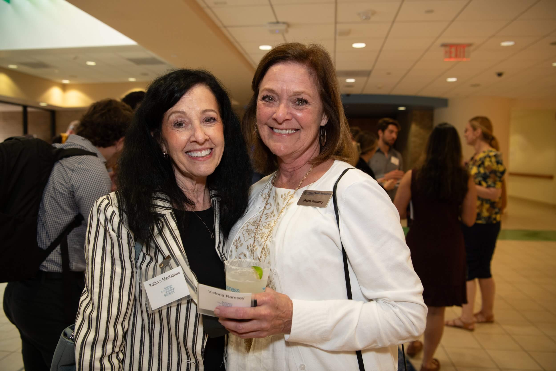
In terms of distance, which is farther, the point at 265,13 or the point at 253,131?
the point at 265,13

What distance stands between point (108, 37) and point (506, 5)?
22.7ft

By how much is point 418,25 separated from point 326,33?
141 cm

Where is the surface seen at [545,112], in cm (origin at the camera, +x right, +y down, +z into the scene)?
(1012, -277, 1413)

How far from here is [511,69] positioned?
841 centimetres

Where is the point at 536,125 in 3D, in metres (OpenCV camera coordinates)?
(10.11, -2.33, 14.57)

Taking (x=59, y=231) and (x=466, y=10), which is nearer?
(x=59, y=231)

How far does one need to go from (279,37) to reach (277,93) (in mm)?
5469

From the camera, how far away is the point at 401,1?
15.5 feet

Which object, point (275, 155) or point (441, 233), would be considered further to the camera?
point (441, 233)

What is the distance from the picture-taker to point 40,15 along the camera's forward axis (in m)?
7.61

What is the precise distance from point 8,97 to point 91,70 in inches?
97.0

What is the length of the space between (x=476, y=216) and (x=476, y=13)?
134 inches

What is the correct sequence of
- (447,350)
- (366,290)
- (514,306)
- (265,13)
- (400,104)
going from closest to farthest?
(366,290), (447,350), (514,306), (265,13), (400,104)

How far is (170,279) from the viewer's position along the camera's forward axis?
4.06 feet

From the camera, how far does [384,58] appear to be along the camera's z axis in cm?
784

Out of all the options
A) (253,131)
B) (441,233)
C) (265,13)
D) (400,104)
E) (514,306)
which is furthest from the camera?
(400,104)

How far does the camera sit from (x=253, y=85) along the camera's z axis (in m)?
1.56

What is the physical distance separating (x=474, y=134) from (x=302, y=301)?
383 cm

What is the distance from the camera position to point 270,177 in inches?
65.4

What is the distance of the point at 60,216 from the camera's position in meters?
1.94

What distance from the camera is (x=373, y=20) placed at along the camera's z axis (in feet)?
17.9

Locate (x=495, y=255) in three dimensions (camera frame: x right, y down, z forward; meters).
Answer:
(3.83, 1.24, 6.58)
